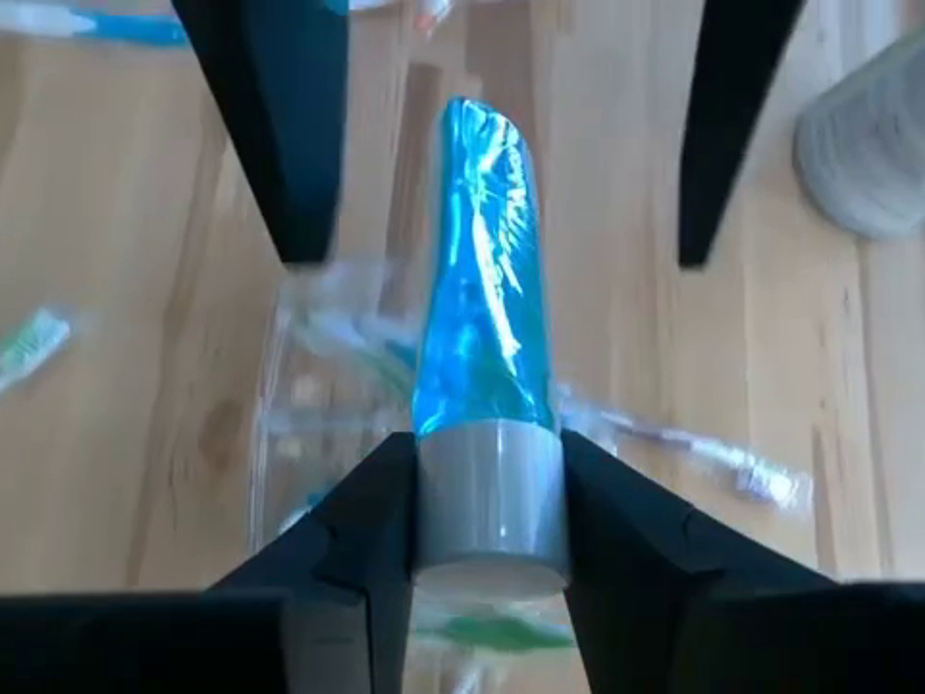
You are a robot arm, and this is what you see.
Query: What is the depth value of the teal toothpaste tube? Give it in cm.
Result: It's 10.2 centimeters away.
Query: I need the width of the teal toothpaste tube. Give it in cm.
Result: roughly 2.0 centimeters
